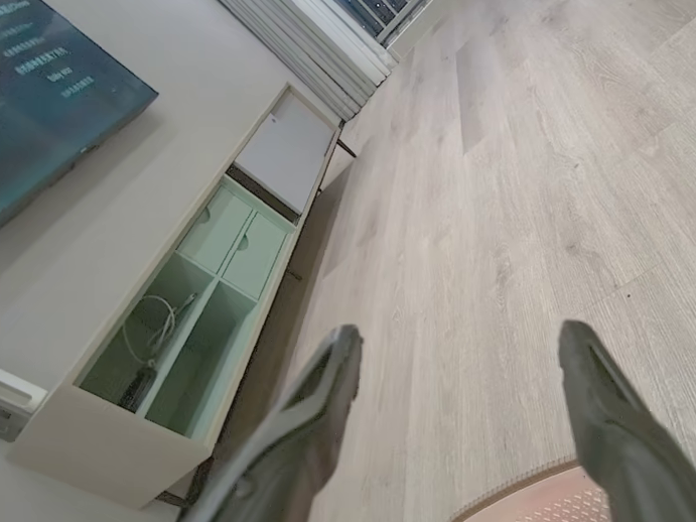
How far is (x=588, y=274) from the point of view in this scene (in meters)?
0.811

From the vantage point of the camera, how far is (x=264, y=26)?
11.859ft

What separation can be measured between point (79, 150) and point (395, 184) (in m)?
1.088

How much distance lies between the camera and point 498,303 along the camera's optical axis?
3.230 ft

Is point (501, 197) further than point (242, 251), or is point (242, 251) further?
point (242, 251)

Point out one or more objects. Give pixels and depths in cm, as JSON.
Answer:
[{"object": "low cabinet", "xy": [184, 317], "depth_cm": 160.1}]

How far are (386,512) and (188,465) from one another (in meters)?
0.600

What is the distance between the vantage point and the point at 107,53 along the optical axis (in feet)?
7.517

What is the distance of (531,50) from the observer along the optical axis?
5.686 ft

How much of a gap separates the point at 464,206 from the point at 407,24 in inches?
113.51

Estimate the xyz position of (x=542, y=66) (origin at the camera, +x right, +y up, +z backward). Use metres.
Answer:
(0.635, 0.645, -1.566)

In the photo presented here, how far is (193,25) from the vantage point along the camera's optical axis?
125.08 inches

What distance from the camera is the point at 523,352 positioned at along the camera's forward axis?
33.02 inches

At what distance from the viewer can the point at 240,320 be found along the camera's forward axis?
5.891 ft

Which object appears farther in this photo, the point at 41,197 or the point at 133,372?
the point at 41,197

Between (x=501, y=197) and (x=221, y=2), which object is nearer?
(x=501, y=197)

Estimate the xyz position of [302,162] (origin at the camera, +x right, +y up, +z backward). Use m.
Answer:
(-0.198, 0.451, -2.419)

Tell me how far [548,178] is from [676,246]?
46.0 cm
